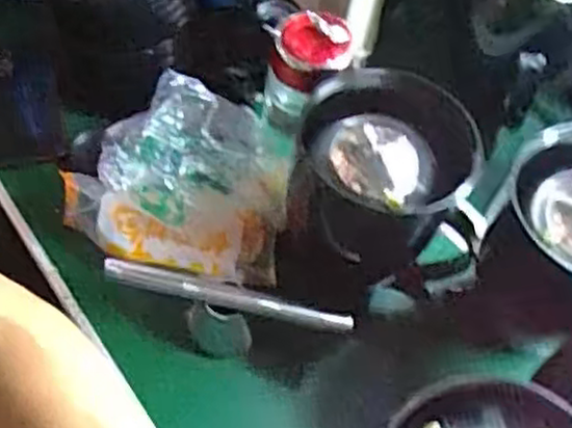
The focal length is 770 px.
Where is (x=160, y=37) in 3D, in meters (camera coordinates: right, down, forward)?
(-0.116, -0.164, 0.699)

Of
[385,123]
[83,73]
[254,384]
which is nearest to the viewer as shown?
[385,123]

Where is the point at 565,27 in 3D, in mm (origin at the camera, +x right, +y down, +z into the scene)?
(263, -179, 770)

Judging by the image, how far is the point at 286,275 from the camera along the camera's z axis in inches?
27.52

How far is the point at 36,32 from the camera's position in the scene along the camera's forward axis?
872mm

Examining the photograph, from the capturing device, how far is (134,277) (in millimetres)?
613

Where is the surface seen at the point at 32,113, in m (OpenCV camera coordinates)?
(-0.330, -0.131, 0.965)

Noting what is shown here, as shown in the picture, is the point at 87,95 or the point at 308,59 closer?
the point at 308,59

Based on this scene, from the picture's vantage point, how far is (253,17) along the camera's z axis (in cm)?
84.3

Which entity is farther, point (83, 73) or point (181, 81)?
point (83, 73)

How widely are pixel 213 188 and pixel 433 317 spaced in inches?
8.75

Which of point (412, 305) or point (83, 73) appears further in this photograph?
point (83, 73)

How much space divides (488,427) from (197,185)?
29.0 cm

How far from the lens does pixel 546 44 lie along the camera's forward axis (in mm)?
788

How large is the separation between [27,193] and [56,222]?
4.2 centimetres

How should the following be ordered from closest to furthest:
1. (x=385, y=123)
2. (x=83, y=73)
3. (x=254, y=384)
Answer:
(x=385, y=123)
(x=254, y=384)
(x=83, y=73)

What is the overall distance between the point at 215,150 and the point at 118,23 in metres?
0.167

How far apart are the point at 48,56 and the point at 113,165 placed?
351 mm

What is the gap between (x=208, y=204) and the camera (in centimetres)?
64.7

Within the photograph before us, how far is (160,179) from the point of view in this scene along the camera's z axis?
0.582 m

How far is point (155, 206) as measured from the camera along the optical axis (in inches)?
23.80

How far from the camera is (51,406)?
1.056 ft

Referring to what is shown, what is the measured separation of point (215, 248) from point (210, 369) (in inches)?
4.06
